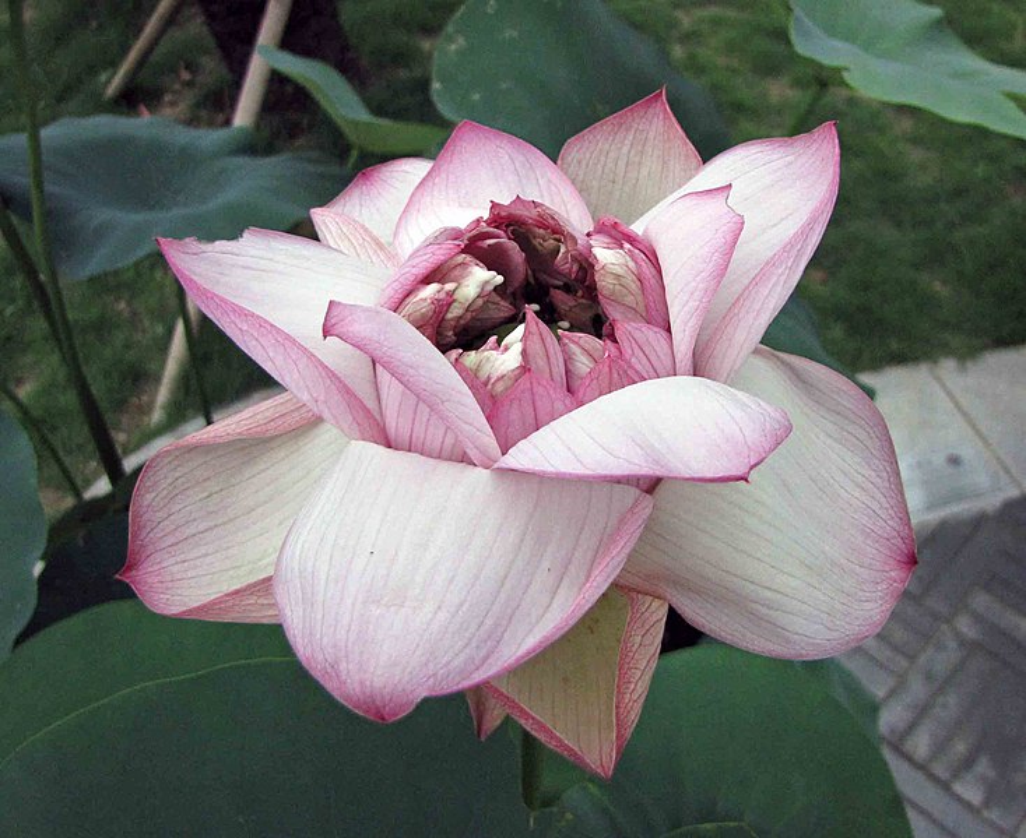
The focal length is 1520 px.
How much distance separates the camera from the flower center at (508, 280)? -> 0.421 m.
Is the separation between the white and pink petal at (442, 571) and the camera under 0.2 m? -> No.
